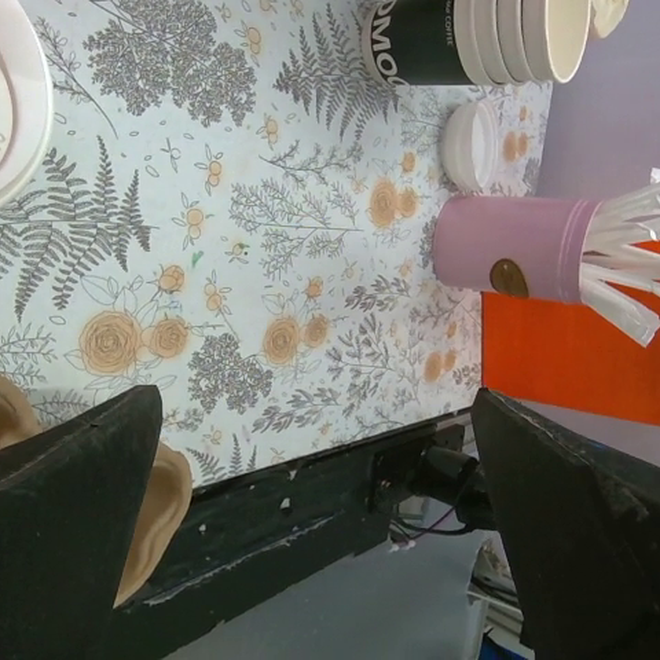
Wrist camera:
Would pulling the cup to the right bring it closer to the centre of the photo?
=> no
If the cup gets towed away from the middle of the image, which side goes first, left or right?
=> right
